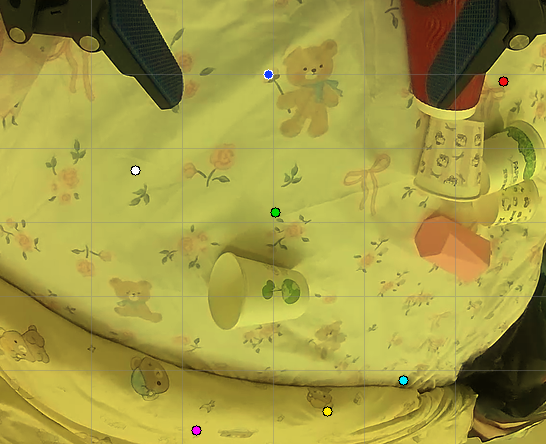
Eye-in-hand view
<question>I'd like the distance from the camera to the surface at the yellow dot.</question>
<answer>42.8 cm</answer>
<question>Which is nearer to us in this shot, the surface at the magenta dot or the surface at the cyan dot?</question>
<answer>the surface at the magenta dot</answer>
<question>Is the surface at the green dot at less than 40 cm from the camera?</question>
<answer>yes</answer>
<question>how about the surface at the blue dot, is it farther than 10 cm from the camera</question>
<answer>yes</answer>
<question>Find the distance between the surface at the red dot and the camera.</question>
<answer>22.1 cm</answer>
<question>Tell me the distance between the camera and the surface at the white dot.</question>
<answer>21.4 cm</answer>
